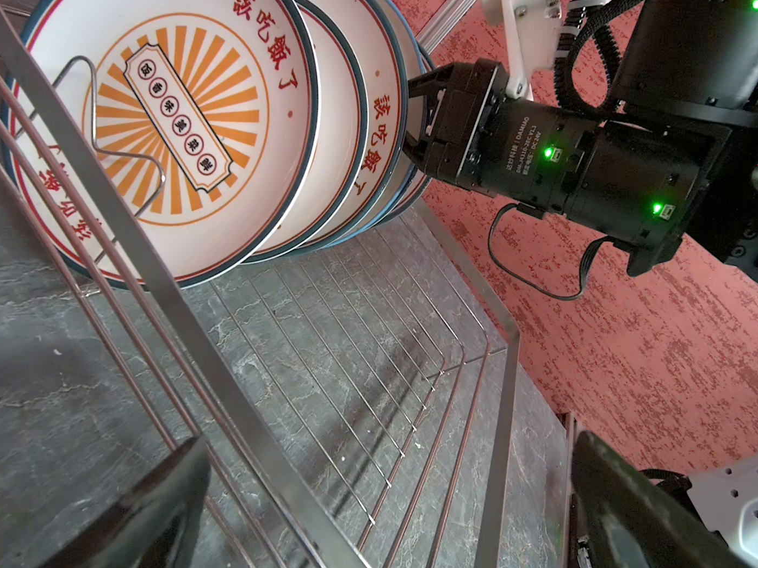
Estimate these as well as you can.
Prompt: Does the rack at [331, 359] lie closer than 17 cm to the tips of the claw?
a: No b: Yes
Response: a

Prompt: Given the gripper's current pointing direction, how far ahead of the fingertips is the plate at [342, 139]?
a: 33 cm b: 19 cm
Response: b

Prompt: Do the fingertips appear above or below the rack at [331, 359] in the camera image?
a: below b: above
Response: a

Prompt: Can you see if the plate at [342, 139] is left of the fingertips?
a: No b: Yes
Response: b

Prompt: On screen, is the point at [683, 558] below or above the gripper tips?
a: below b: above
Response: a

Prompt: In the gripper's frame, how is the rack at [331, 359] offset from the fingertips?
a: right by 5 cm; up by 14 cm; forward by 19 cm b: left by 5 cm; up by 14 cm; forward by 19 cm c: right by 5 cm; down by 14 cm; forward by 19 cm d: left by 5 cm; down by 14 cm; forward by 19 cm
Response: d

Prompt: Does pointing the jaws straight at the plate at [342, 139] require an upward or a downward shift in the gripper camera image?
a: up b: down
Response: a

